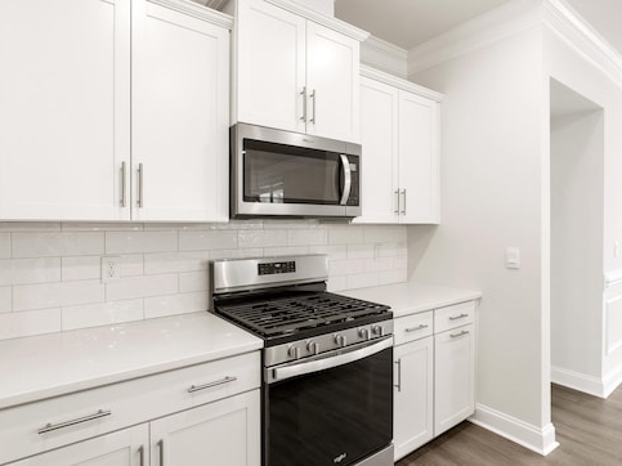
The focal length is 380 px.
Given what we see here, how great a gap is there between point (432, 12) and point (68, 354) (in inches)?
111

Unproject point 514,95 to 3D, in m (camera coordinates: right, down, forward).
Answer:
(1.35, -0.91, 2.46)

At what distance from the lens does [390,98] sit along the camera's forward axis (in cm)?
261

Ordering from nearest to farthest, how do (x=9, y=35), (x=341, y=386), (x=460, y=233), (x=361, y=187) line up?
(x=9, y=35)
(x=341, y=386)
(x=361, y=187)
(x=460, y=233)

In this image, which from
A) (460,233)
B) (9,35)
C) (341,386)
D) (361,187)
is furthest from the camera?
(460,233)

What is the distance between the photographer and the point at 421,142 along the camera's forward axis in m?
2.80

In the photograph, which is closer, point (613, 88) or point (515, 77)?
point (515, 77)

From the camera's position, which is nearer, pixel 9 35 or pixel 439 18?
pixel 9 35

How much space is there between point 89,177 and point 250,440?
1.24m

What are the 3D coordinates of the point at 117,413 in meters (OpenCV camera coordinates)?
(-0.63, 0.60, 1.27)

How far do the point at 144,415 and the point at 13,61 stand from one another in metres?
1.33

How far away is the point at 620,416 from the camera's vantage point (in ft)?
8.93

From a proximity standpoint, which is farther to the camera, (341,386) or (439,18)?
(439,18)

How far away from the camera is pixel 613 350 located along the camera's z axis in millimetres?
3209

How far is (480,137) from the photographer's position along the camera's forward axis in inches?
105

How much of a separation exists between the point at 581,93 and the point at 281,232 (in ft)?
8.00

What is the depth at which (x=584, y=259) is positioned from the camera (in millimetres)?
3098

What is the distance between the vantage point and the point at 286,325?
170cm

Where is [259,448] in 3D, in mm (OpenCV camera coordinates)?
(-210, 891, 1574)

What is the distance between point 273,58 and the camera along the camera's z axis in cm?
194

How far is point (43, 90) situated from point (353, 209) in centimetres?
153

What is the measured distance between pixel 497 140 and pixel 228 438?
2.41 meters

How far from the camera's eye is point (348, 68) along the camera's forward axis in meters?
2.22
